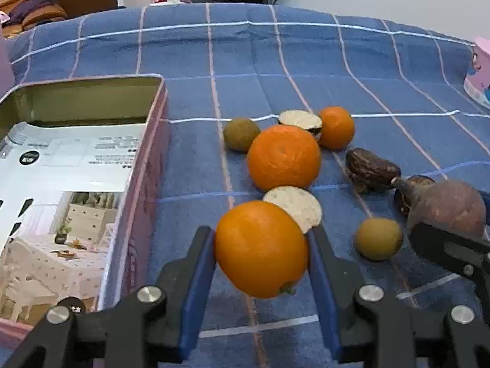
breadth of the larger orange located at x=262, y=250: 3.2 cm
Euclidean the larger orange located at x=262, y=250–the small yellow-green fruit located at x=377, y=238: 8.2 cm
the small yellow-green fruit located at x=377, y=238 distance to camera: 15.5 cm
